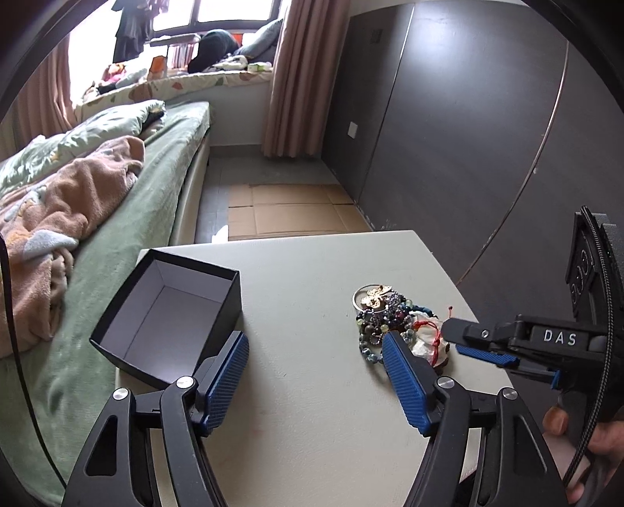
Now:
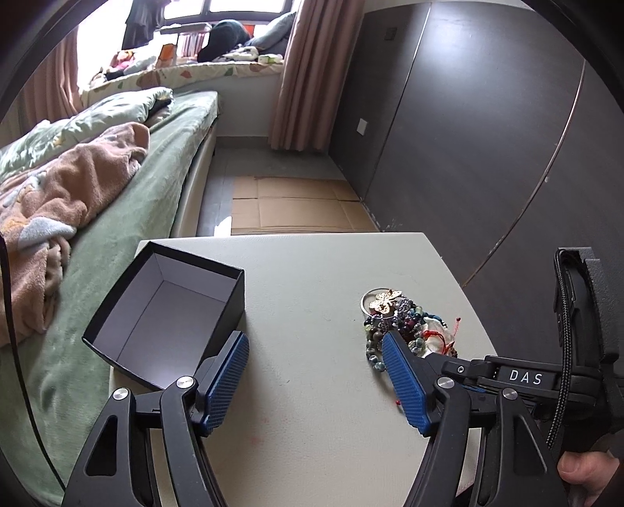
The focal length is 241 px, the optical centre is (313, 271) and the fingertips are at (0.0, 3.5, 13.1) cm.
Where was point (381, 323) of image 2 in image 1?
[372, 317]
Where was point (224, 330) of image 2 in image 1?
[221, 330]
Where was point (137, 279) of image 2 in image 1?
[139, 284]
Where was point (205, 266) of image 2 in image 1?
[203, 269]
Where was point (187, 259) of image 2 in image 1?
[186, 264]
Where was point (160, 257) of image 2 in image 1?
[161, 264]
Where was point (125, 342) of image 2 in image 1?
[130, 344]
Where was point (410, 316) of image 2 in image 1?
[400, 309]
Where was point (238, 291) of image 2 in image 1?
[234, 292]
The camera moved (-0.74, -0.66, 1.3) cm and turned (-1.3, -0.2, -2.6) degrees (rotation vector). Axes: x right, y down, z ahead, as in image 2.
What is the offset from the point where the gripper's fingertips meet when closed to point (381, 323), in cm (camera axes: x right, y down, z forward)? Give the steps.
Match in image 1: (372, 317)
Lens distortion: too large to triangulate
Depth by eye ≈ 23.3 cm
Right of the camera ≈ 6.8 cm
Down from the camera ≈ 5.2 cm
Offset = (right, down, depth) - fingertips = (6.8, 5.2, 23.3) - (0.0, 3.5, 13.1) = (6.8, 1.7, 10.2) cm
Between the fingers? no
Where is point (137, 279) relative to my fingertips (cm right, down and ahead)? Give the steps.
Match in image 1: (139, 284)
Lens distortion: too large to triangulate
Depth by eye ≈ 17.9 cm
Right of the camera ≈ -16.3 cm
Down from the camera ≈ 0.7 cm
Offset = (right, down, depth) - fingertips = (-16.3, 0.7, 17.9) - (0.0, 3.5, 13.1) = (-16.3, -2.8, 4.8) cm
Between the fingers? no
